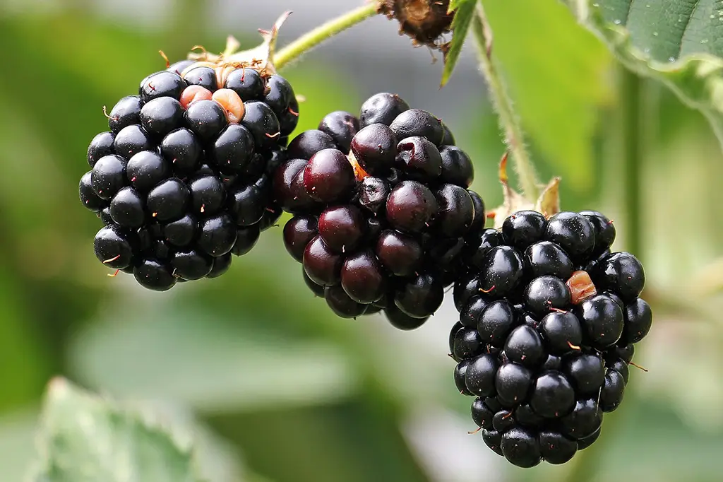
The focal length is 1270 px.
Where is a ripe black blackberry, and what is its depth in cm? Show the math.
Location: (189, 168)
Edge pixels: (122, 270), (259, 61)
Apparent size = sqrt((259 - 122)^2 + (270 - 61)^2) = 250 px
Actual size: about 2.5 cm
Depth = focal length * actual size / apparent size = 1270 * 2.5 / 250 = 12.7 cm
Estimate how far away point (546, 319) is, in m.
0.120
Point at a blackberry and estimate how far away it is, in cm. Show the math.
Location: (546, 331)
Edge pixels: (531, 466), (554, 214)
Apparent size = sqrt((554 - 531)^2 + (466 - 214)^2) = 253 px
Actual size: about 2.4 cm
Depth = focal length * actual size / apparent size = 1270 * 2.4 / 253 = 12.0 cm
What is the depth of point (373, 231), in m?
0.125
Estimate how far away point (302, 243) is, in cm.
12.7
